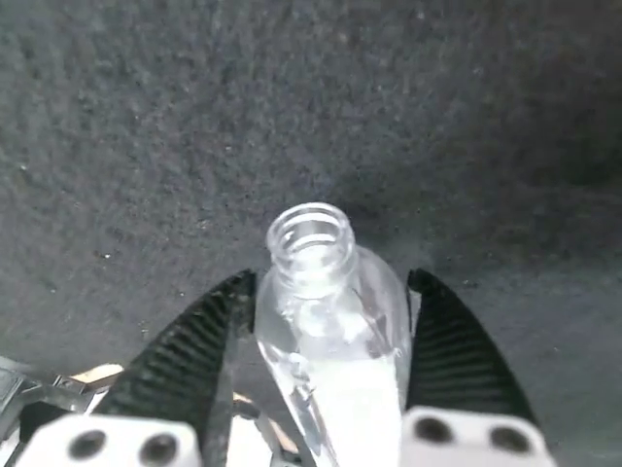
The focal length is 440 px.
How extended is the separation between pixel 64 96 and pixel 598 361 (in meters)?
0.181

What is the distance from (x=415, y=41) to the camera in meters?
0.090

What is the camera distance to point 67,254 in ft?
0.530

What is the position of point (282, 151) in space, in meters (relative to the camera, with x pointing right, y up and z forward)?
(-0.006, 0.020, 0.114)

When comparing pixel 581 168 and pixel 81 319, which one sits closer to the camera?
pixel 581 168

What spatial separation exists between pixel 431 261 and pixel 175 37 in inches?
3.54

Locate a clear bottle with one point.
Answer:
[326, 312]

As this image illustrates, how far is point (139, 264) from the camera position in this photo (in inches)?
6.20

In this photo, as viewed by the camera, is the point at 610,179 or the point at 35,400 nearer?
the point at 610,179

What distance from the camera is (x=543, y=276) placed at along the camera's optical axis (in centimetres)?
12.7

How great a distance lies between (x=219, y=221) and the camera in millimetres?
135

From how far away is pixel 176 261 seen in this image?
15.2 cm

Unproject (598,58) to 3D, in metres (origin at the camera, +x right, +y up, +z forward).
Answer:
(0.057, 0.033, 0.086)

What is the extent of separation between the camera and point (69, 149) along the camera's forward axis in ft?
0.415

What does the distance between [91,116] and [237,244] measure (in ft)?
0.180

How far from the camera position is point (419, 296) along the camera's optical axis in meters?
0.115

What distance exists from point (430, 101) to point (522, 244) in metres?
0.051

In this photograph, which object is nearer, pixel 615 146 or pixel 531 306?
pixel 615 146
